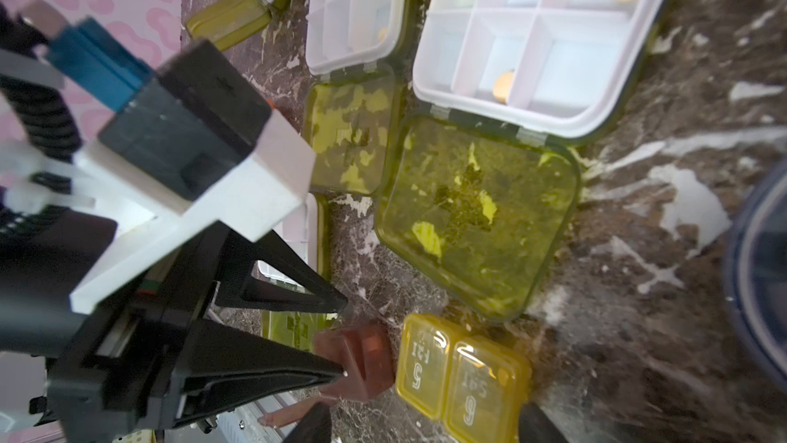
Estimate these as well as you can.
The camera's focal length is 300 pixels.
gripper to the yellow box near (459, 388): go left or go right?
Right
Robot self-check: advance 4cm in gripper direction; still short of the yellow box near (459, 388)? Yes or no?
No
